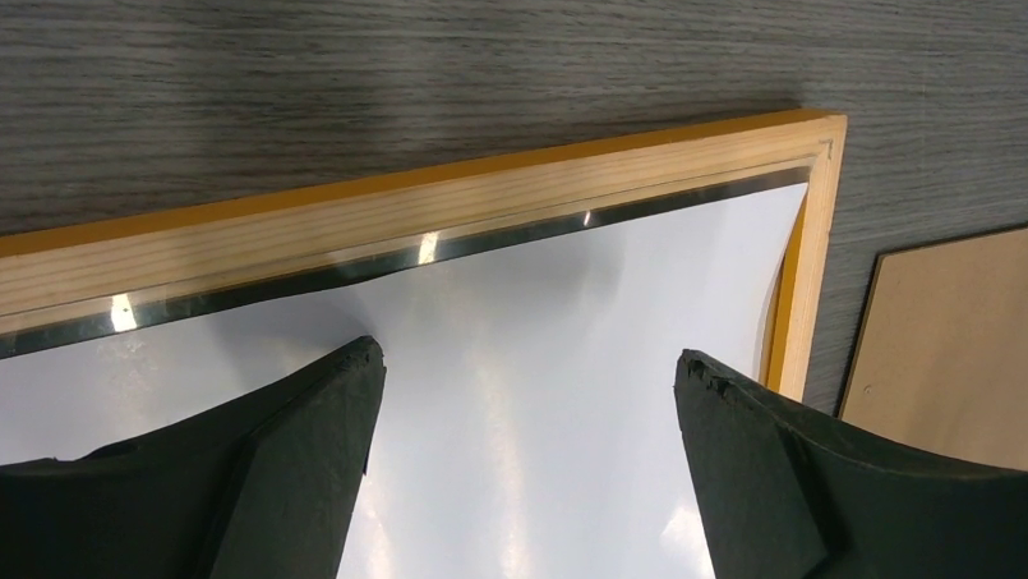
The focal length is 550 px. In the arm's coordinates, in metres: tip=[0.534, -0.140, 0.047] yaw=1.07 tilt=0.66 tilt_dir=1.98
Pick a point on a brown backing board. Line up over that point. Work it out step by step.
Brown backing board: pixel (963, 380)
Going straight down, the gripper lands at: (492, 324)
Gap right in the picture ≈ 0.294 m
Gap up in the picture ≈ -0.096 m
Picture right, in the arm's axes = (cos(yaw), sin(yaw)) = (cos(1.07), sin(1.07)) = (0.480, 0.877)
Picture up, in the arm's axes = (-sin(yaw), cos(yaw)) = (-0.877, 0.480)
Move = gap right × picture right + gap up × picture up = 0.294 × (0.480, 0.877) + (-0.096) × (-0.877, 0.480) = (0.225, 0.212) m
Target = tip + move = (0.534, -0.140) + (0.225, 0.212) = (0.759, 0.072) m
Distance to move = √(0.225² + 0.212²) = 0.309 m
Lined up to begin with (within 0.02 m)? 0.309 ≥ 0.02, so no
